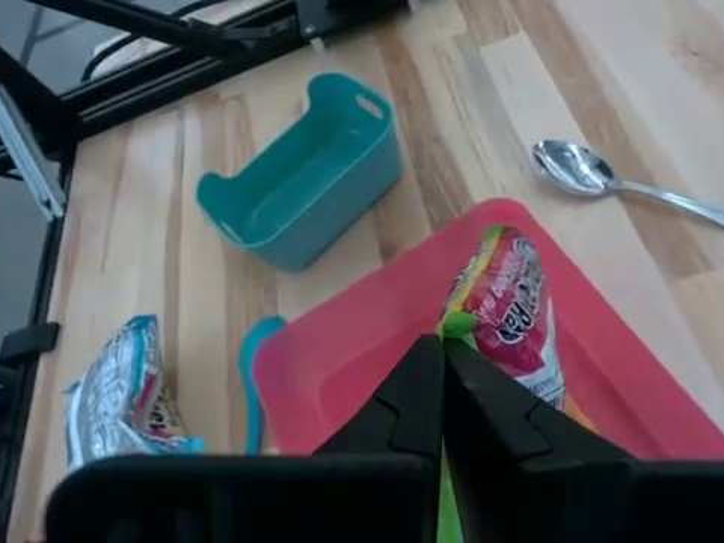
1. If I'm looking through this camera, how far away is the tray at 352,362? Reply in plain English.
The z-distance from the camera to the tray at 352,362 is 34.4 cm.
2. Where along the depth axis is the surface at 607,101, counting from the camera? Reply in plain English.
The surface at 607,101 is at a depth of 36.9 cm.
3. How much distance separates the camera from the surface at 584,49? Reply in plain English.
Looking through the camera, the surface at 584,49 is about 40.0 cm away.
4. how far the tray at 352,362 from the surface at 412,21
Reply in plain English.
The distance from the tray at 352,362 to the surface at 412,21 is 35.2 cm.
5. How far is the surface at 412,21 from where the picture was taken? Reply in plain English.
The depth of the surface at 412,21 is 49.1 cm.
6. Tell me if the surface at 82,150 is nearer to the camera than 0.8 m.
yes
